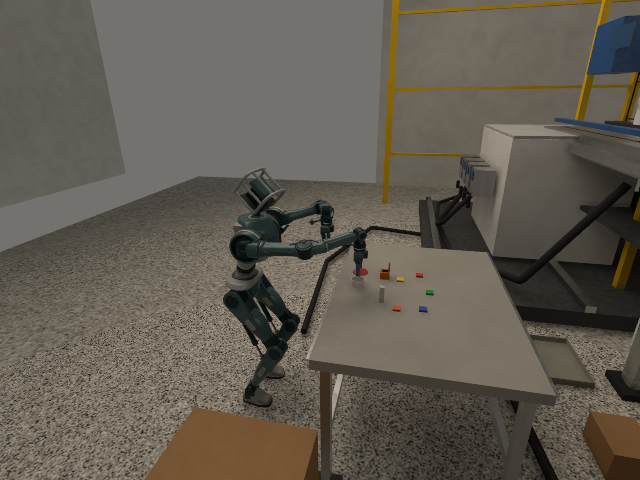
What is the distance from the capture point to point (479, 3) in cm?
658.3

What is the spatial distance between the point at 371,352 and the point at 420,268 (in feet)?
2.948

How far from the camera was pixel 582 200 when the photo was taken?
11.896ft

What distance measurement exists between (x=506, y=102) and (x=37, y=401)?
8061 millimetres

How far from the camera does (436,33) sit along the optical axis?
22.620 feet

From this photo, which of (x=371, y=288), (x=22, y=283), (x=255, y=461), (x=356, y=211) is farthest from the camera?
(x=356, y=211)

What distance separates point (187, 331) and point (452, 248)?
9.984 ft

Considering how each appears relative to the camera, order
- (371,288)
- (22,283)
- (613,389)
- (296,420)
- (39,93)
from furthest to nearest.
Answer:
(39,93)
(22,283)
(613,389)
(296,420)
(371,288)

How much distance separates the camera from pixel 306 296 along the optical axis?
3.651 metres

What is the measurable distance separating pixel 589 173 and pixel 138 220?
240.30 inches

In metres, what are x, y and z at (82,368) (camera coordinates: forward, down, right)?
(2.710, 0.952, -1.760)

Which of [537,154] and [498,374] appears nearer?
[498,374]

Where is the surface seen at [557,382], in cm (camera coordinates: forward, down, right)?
(250.5, 97.6, 162.7)

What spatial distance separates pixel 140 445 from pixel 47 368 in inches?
46.71

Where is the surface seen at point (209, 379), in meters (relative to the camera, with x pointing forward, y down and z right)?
(2.590, 0.988, -0.783)

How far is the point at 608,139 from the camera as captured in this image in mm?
3016

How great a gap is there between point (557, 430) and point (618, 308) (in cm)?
155.2

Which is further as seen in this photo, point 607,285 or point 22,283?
point 22,283

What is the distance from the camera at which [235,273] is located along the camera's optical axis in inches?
86.47

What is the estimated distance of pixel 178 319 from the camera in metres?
3.297

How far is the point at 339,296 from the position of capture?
77.74 inches

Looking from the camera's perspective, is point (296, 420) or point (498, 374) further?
point (296, 420)

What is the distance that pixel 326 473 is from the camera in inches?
70.06
